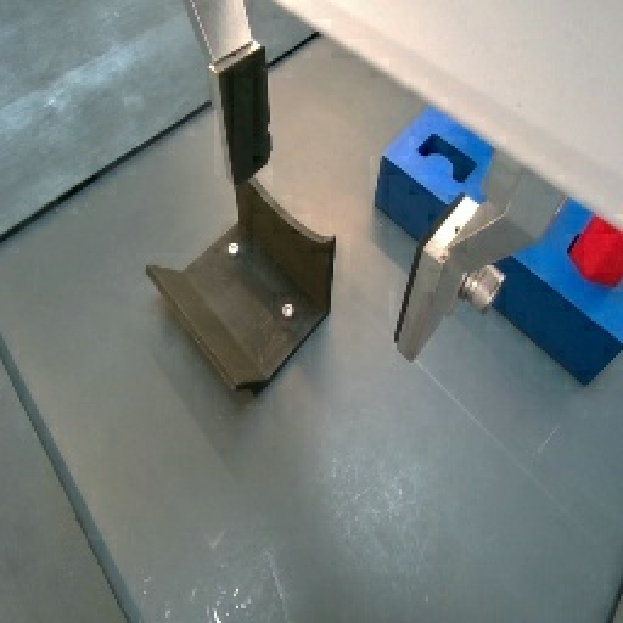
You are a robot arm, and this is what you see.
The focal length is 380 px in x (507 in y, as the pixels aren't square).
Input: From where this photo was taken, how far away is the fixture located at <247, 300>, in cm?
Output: It's about 34.2 centimetres away.
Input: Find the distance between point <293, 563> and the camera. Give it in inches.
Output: About 10.1 inches from the camera.
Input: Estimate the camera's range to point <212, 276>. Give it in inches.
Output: About 13.9 inches from the camera.
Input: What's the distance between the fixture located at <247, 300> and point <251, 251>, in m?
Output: Estimated: 0.042 metres.
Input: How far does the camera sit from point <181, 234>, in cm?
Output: Its depth is about 38.5 centimetres.
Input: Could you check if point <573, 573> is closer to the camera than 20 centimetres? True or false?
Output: false
